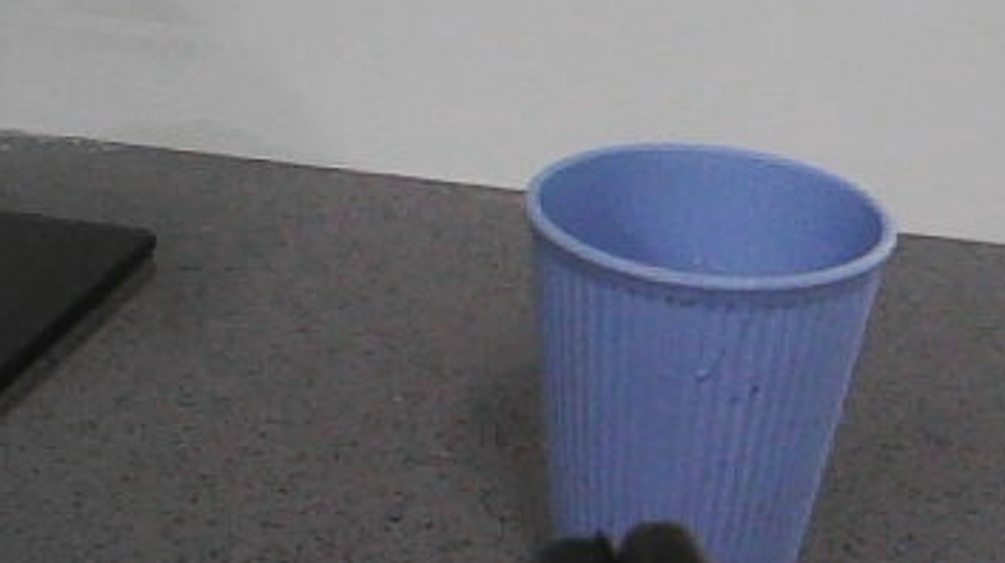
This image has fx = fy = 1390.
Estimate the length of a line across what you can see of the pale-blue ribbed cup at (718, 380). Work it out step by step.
True span ≈ 6.7 cm
Opposite edges: (541, 326), (838, 417)
Span in pixels = sqrt((838 - 541)^2 + (417 - 326)^2) = 311 px
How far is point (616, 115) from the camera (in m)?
0.58
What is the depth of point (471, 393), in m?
0.44
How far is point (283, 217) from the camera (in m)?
0.55
